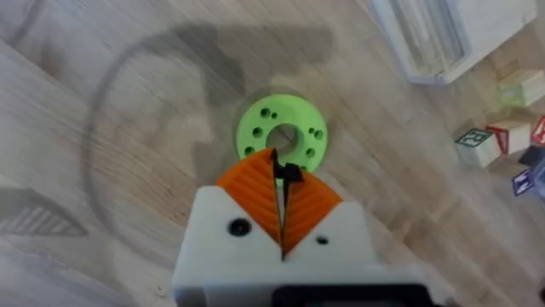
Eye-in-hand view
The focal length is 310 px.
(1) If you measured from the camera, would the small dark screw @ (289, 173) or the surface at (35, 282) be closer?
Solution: small dark screw @ (289, 173)
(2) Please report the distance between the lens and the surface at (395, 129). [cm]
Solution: 34.3
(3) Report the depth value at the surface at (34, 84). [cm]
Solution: 24.6
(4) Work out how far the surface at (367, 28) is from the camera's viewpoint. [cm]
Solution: 30.4
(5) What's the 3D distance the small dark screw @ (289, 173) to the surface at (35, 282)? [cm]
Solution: 27.5
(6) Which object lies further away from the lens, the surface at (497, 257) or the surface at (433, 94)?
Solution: surface at (497, 257)
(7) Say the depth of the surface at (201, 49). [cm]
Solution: 27.1
